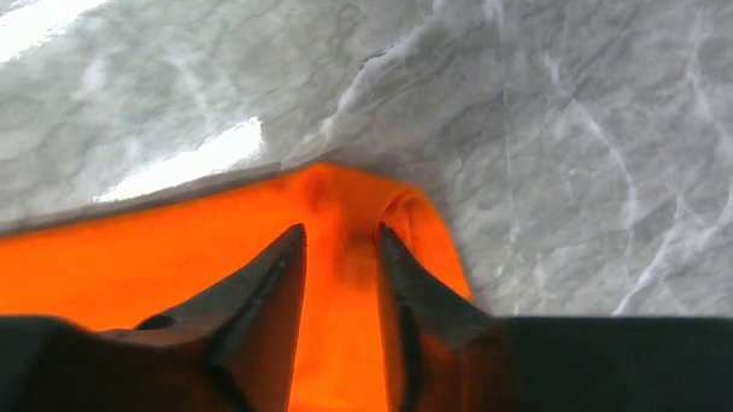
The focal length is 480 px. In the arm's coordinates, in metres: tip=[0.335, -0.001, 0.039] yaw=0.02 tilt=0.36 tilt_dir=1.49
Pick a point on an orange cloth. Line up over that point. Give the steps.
Orange cloth: at (104, 274)
Spot straight below the gripper: (339, 206)
Offset right in the image ≈ -0.087 m
Offset up in the image ≈ -0.025 m
Image right, in the arm's axes = (cos(yaw), sin(yaw)) = (cos(0.02), sin(0.02)) = (1.000, 0.020)
Image up, in the arm's axes = (-sin(yaw), cos(yaw)) = (-0.020, 1.000)
Move = offset right · image right + offset up · image up = -0.087 · (1.000, 0.020) + (-0.025) · (-0.020, 1.000) = (-0.086, -0.027) m
Target = tip + move = (0.335, -0.001) + (-0.086, -0.027) = (0.249, -0.028) m
Length of the move = √((-0.086)² + (-0.027)²) = 0.090 m
Lined up before moving (within 0.02 m)? 0.090 ≥ 0.02, so no
